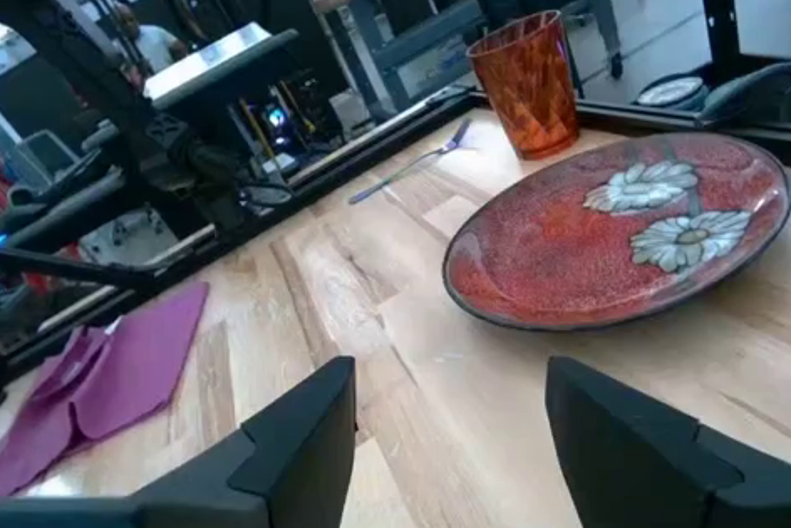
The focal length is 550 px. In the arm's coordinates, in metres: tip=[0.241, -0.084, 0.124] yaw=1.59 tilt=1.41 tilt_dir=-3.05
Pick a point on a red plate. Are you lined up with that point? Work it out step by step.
Red plate: at (629, 230)
Spot straight below the gripper: below the image
Gap right in the image ≈ 0.096 m
Gap up in the image ≈ 0.244 m
Image right, in the arm's axes = (cos(yaw), sin(yaw)) = (cos(1.59), sin(1.59)) = (-0.019, 1.000)
Image up, in the arm's axes = (-sin(yaw), cos(yaw)) = (-1.000, -0.019)
Move = gap right × image right + gap up × image up = 0.096 × (-0.019, 1.000) + 0.244 × (-1.000, -0.019) = (-0.246, 0.091) m
Goal = tip + move = (0.241, -0.084) + (-0.246, 0.091) = (-0.005, 0.007) m
Length of the move = √((-0.246)² + 0.091²) = 0.262 m
Lined up (within 0.02 m)? 0.262 ≥ 0.02, so no
